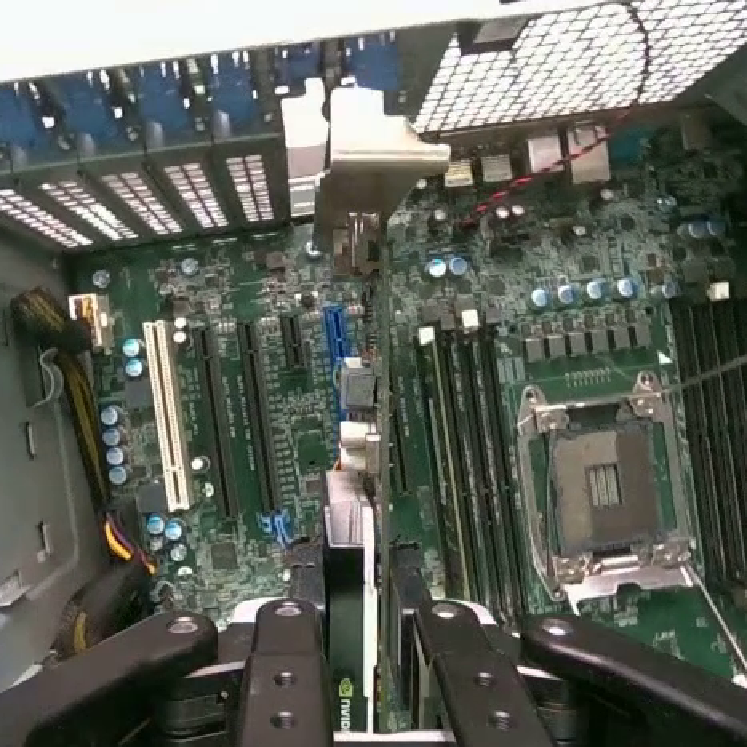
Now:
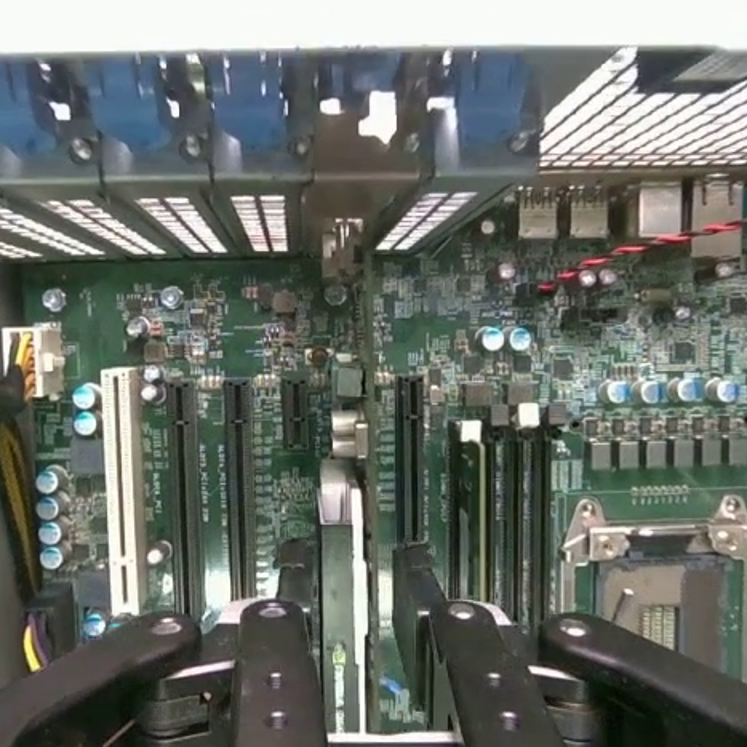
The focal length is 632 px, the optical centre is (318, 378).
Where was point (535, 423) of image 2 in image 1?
[475, 324]
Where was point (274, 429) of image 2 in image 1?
[278, 359]
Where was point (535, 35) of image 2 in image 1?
[376, 25]
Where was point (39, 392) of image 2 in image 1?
[99, 342]
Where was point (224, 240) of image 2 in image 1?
[226, 211]
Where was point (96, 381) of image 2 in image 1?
[139, 335]
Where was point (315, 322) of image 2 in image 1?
[301, 273]
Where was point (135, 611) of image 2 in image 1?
[186, 507]
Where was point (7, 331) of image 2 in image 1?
[72, 299]
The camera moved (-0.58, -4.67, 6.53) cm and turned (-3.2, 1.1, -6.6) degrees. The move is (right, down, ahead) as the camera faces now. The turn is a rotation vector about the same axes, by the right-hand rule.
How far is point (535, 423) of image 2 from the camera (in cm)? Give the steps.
Match in image 1: (475, 324)
Lens distortion: small
Without the rotation = (475, 324) rotated by (3.2, -1.1, 6.6) degrees = (470, 306)
Shift in y = 306 - 423 = -117 px
Pixels from centre = 306 - 378 = -72 px
Depth = (focal length * move down - pixels from centre * move ahead) / shift = (632 * (-4.67) - (-72) * 6.53) / (-117) = (-2951.44 - (-470.16)) / (-117) = -2481.28 / (-117) = 21.2 cm
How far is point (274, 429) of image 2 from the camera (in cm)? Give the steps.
Match in image 1: (278, 359)
Lens distortion: small
Without the rotation = (278, 359) rotated by (3.2, -1.1, 6.6) degrees = (270, 318)
Shift in y = 318 - 429 = -111 px
Pixels from centre = 318 - 378 = -60 px
Depth = (focal length * move down - pixels from centre * move ahead) / shift = (632 * (-4.67) - (-60) * 6.53) / (-111) = (-2951.44 - (-391.8)) / (-111) = -2559.64 / (-111) = 23.1 cm
